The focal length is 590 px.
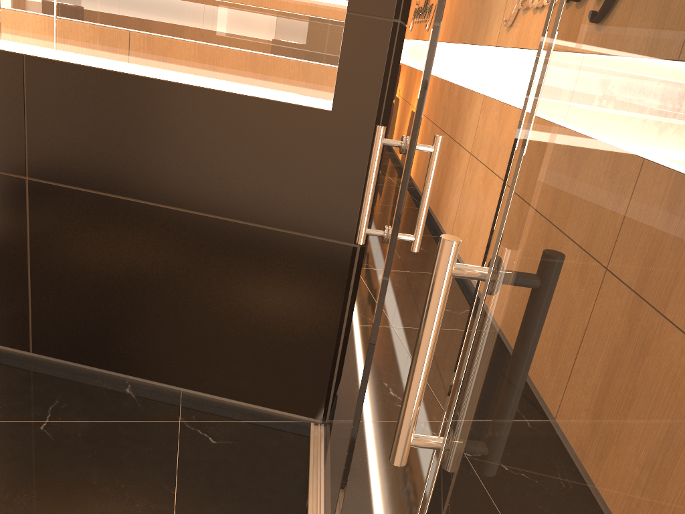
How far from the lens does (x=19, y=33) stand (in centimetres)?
239

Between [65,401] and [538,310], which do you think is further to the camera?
[65,401]

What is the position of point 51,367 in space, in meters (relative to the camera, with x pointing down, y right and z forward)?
(0.54, -1.43, 2.90)

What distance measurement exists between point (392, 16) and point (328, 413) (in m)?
1.59

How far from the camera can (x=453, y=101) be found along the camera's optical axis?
20.5 ft

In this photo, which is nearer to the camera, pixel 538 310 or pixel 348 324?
pixel 538 310

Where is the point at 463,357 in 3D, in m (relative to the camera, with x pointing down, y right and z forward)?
(0.13, 0.16, 0.78)

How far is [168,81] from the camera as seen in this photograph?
2.36m

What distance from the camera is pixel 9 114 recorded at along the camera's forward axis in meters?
2.51

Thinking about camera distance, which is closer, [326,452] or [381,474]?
[326,452]

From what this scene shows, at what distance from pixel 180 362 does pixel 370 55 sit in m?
1.62

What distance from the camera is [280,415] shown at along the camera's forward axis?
9.32 ft

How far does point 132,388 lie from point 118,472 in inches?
22.7

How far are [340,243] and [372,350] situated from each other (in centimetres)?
89

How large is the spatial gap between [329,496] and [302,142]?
1323mm

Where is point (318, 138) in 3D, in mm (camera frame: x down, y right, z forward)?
(-468, -94, 2339)

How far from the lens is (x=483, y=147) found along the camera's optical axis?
4952 millimetres

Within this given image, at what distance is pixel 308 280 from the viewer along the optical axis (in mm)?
2545

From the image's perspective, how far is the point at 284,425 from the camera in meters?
2.77

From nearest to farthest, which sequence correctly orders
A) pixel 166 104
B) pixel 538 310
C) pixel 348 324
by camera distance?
pixel 538 310, pixel 348 324, pixel 166 104

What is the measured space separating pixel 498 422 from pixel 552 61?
1.11 feet

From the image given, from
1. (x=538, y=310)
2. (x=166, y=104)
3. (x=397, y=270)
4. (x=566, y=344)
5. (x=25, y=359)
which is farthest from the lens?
(x=397, y=270)

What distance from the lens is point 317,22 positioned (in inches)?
86.8
